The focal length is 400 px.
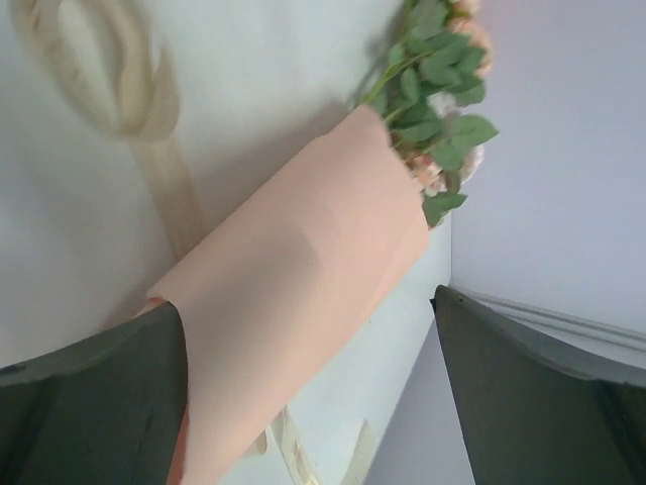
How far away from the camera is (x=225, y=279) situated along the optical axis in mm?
190

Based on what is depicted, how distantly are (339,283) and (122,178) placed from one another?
0.12m

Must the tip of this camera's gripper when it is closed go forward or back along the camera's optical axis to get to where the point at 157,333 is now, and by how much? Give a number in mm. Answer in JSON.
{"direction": "back", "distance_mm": 45}

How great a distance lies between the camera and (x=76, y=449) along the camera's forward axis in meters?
0.07

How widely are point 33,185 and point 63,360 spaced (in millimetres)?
103

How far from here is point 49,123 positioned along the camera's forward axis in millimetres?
151

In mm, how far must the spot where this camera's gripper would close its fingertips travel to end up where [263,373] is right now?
71

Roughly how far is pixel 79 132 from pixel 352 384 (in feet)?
1.37

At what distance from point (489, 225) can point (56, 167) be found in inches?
28.41

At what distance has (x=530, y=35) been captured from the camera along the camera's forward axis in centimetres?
51.2

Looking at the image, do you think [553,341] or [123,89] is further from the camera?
[123,89]

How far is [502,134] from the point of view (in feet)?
2.03

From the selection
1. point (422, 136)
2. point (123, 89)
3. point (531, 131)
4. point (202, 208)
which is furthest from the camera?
point (531, 131)

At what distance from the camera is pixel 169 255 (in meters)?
0.21

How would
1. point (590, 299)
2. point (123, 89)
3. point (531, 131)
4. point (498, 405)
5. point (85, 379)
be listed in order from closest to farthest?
1. point (85, 379)
2. point (498, 405)
3. point (123, 89)
4. point (531, 131)
5. point (590, 299)

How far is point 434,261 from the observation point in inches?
28.51

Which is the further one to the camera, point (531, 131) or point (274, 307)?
point (531, 131)

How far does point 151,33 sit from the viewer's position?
0.586ft

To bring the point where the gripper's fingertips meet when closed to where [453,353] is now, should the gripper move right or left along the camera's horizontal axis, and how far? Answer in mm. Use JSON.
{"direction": "right", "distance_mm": 44}

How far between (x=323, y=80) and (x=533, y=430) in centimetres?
28.1

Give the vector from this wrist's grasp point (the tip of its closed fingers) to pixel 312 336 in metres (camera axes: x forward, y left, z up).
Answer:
(0.069, 0.005, -0.032)

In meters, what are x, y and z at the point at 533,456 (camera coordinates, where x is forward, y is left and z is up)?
(0.080, -0.043, -0.043)

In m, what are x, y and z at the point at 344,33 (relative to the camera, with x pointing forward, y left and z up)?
(0.314, -0.016, 0.172)

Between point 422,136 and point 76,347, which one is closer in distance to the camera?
point 76,347

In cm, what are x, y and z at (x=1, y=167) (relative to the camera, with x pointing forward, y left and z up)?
(14.0, 11.6, 2.9)

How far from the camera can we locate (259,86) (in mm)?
245

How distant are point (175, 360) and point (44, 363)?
4.2cm
